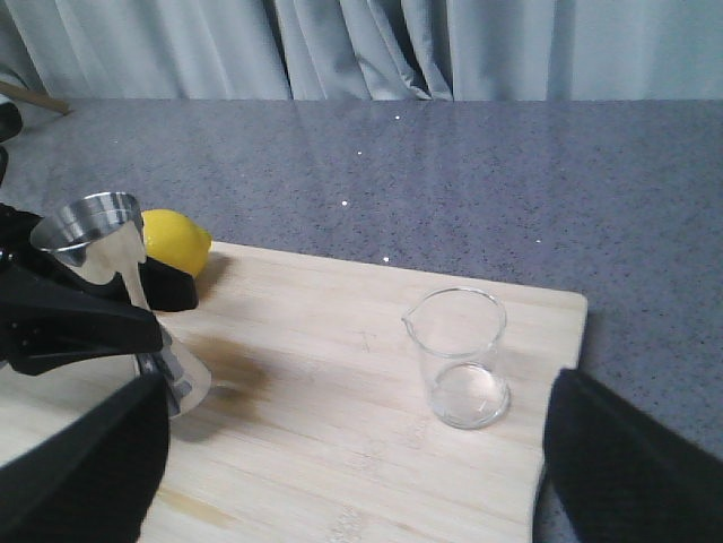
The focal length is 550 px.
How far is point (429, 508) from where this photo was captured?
0.264m

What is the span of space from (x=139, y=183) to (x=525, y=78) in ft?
1.514

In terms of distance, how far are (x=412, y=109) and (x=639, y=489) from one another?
62.7 centimetres

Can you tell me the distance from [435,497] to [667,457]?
206 mm

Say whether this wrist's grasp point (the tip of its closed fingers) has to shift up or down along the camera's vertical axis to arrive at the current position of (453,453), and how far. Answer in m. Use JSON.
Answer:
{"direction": "down", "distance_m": 0.067}

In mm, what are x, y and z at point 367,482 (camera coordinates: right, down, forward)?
(1, 112, 281)

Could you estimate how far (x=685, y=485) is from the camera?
7.4 cm

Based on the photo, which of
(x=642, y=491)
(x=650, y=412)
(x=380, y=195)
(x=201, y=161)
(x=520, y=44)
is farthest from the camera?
(x=201, y=161)

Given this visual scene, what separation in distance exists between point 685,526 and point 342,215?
1.486ft

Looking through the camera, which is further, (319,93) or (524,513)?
(319,93)

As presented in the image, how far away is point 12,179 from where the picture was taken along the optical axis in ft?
2.381

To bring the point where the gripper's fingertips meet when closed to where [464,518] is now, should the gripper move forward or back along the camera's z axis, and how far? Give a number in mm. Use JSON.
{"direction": "forward", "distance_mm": 140}

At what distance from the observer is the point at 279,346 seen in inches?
14.54

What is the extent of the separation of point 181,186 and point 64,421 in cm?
32.9

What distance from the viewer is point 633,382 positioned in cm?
31.9

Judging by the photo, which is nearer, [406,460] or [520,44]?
[406,460]

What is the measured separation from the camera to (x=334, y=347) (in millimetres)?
359

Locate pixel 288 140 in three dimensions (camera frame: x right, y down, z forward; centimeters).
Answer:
(-9.3, -14.2, 66.5)

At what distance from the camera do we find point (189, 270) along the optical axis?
1.359ft

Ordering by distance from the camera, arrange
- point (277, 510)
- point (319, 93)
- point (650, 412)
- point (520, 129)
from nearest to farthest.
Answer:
point (277, 510)
point (650, 412)
point (520, 129)
point (319, 93)

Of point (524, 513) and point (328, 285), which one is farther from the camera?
point (328, 285)

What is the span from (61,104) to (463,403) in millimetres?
841

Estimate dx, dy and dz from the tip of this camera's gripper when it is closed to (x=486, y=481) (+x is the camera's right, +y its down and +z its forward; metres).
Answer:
(0.058, 0.076, 0.152)

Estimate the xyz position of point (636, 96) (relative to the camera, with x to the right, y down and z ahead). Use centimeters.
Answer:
(28.5, -17.1, 58.8)

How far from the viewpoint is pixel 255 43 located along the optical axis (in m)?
0.736

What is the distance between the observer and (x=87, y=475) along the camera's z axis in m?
0.082

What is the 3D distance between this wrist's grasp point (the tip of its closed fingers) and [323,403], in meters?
0.217
